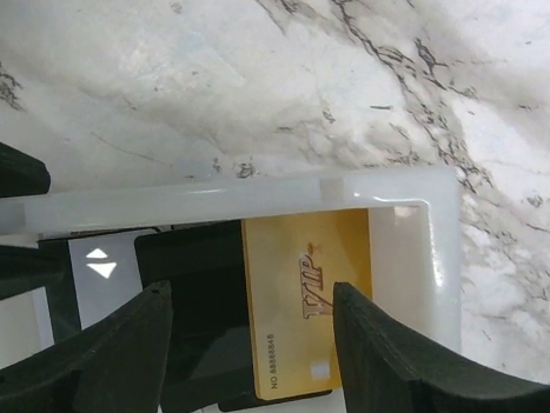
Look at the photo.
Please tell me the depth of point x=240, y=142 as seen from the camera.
About 0.205 m
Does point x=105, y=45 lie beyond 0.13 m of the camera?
Yes
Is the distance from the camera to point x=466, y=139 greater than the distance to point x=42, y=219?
Yes
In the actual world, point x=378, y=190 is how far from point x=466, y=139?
About 0.088 m
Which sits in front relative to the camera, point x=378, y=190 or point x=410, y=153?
Point x=378, y=190
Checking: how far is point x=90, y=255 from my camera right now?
About 0.195 m
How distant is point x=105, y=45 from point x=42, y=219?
About 0.103 m
